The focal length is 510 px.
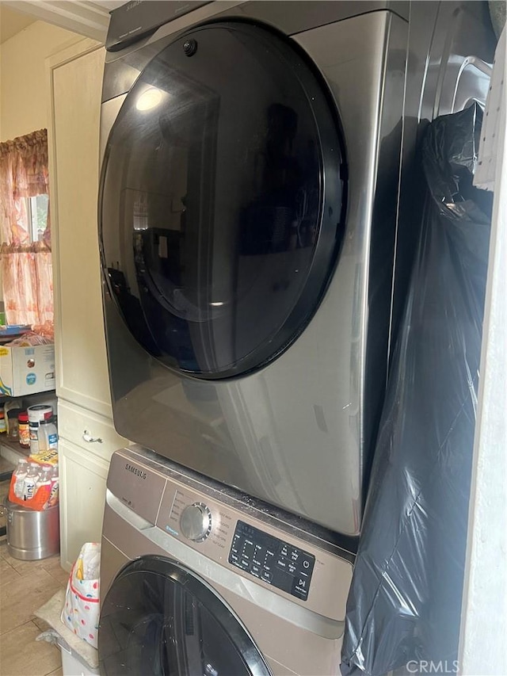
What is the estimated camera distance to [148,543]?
3.41 feet

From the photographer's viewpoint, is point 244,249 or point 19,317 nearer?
point 244,249

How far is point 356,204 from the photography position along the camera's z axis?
2.26ft

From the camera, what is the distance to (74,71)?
1.59 metres

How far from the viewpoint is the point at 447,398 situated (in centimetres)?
69

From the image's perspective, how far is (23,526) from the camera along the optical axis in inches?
84.6

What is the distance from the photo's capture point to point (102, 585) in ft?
3.92

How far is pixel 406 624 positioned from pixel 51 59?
186cm

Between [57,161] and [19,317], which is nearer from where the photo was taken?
[57,161]

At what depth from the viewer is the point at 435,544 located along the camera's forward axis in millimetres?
704

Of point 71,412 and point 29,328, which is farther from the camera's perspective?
point 29,328

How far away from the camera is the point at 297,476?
808 millimetres

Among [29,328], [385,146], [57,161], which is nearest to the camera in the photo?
[385,146]

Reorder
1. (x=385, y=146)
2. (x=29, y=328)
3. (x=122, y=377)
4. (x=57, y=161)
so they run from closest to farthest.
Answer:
(x=385, y=146) < (x=122, y=377) < (x=57, y=161) < (x=29, y=328)

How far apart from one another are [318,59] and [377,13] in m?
0.09

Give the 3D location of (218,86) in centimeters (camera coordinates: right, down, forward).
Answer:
(-6, -40, 81)

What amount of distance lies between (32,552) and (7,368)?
2.76 feet

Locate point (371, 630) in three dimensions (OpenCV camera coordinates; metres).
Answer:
(0.16, 0.40, 0.69)

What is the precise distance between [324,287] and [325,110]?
241mm

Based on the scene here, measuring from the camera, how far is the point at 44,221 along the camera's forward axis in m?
2.59

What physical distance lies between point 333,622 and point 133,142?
2.93 feet

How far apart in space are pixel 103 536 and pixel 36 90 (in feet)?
7.80

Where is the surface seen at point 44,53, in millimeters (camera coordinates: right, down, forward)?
(-1044, -1423, 2545)
